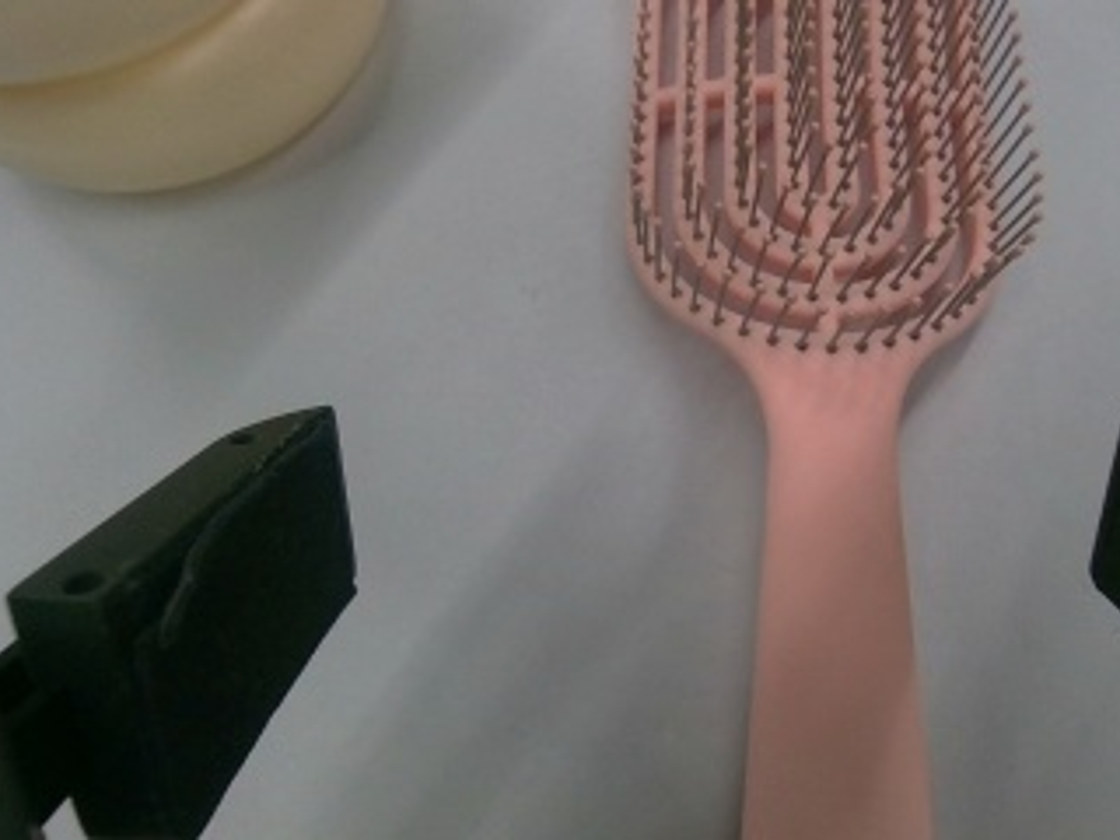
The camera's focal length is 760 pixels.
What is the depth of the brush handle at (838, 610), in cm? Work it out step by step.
Real size ≈ 2.2 cm
Edge pixels: (761, 610), (908, 610)
Size in the image = 908 - 761 = 147 px
Depth = focal length · real size / size in the image = 760 · 2.2 / 147 = 11.4 cm
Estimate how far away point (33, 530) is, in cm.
14.6
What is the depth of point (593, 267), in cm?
15.4
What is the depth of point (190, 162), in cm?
15.0
